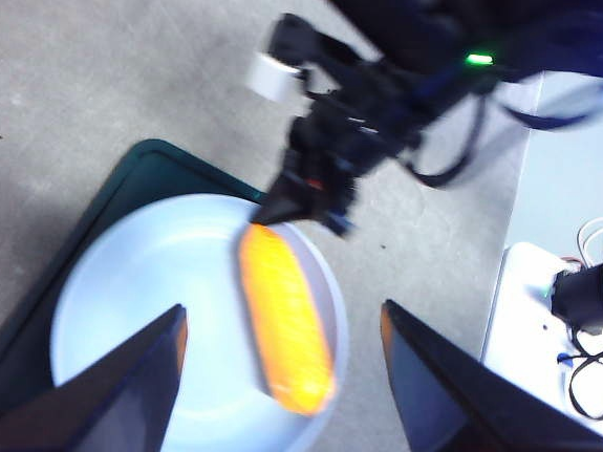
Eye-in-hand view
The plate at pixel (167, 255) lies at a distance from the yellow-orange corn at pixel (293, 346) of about 12.8 cm.
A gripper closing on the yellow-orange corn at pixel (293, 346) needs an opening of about 5.1 cm.
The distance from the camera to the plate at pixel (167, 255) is 39.5 cm.
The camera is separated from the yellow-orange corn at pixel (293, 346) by 35.4 cm.
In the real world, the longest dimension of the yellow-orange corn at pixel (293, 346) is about 14.8 cm.
